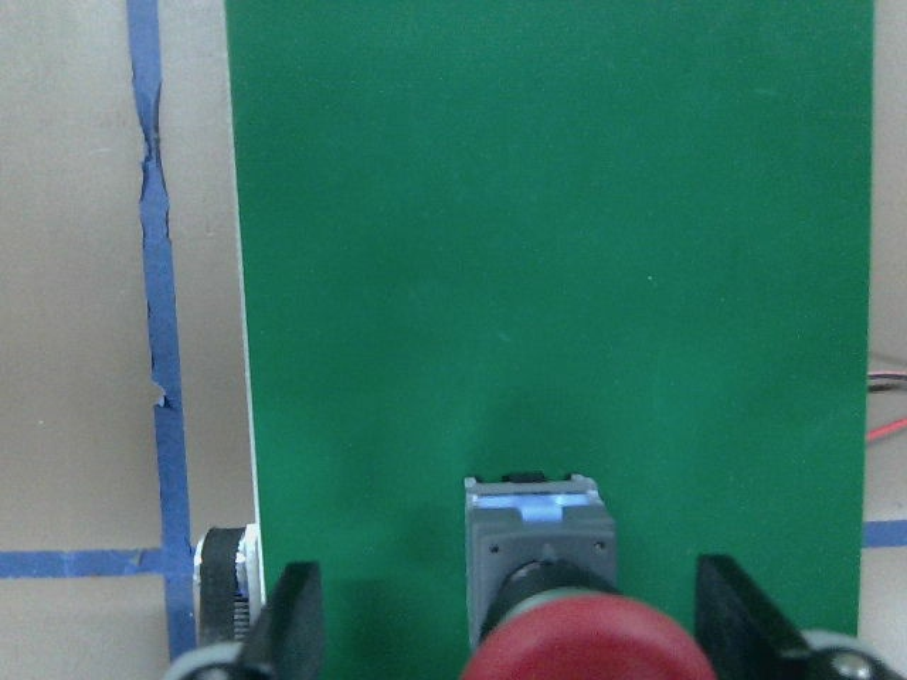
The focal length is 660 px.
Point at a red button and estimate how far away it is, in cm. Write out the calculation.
Pixel: (590, 636)
Edge pixels: (488, 637), (690, 637)
Span in pixels = 690 - 488 = 202 px
Real span ~ 3.6 cm
Distance = focal length * real span / span in pixels = 660 * 3.6 / 202 = 11.8 cm
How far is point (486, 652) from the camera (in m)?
0.111
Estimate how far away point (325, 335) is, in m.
0.156
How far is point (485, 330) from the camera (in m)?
0.158
